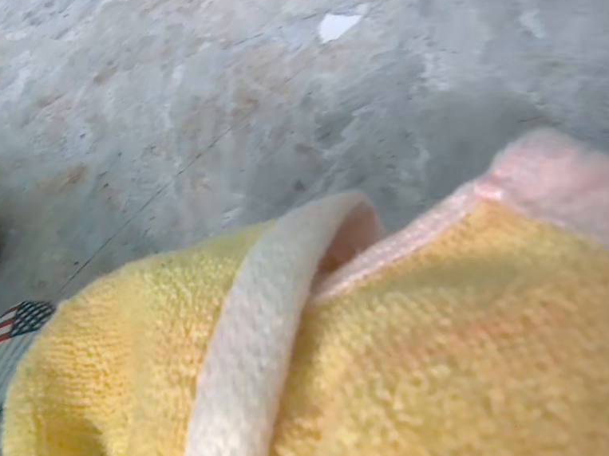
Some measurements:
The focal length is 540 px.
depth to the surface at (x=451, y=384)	7.5 cm
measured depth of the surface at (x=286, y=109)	28.0 cm
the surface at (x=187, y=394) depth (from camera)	8.2 cm
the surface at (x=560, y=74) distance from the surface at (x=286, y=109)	11.8 cm
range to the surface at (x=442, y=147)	25.6 cm
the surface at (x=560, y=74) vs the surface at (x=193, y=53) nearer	The surface at (x=560, y=74)
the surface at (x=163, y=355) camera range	8.9 cm
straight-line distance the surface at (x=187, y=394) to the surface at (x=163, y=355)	1.0 cm
